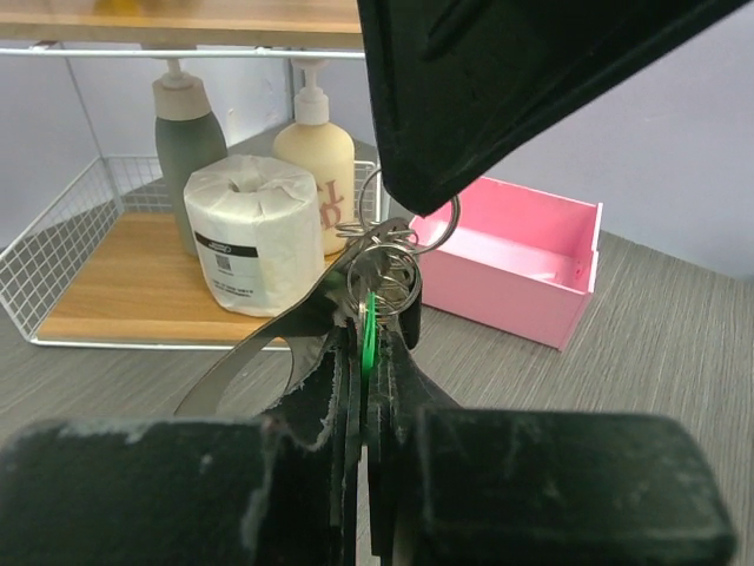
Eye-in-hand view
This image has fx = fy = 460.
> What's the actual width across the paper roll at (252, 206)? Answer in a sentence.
The paper roll at (252, 206) is roughly 101 mm across.
